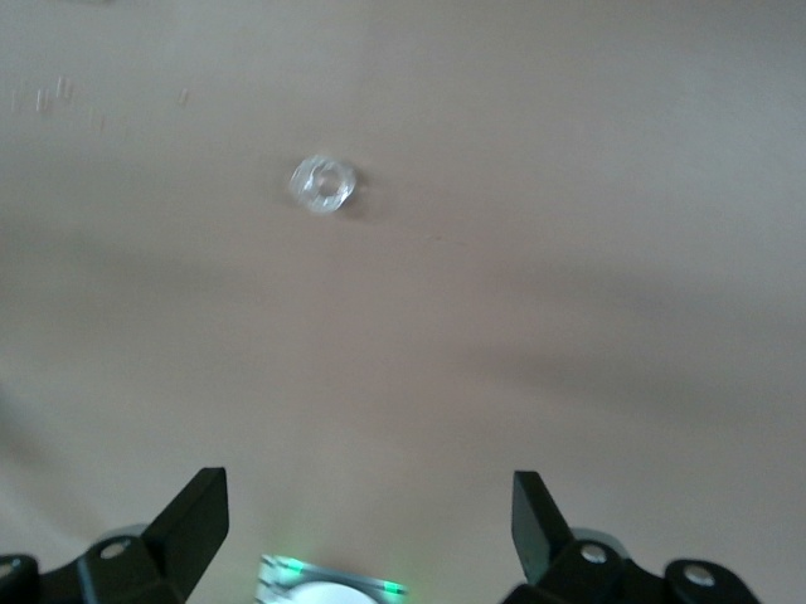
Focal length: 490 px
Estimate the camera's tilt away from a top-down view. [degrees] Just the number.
20
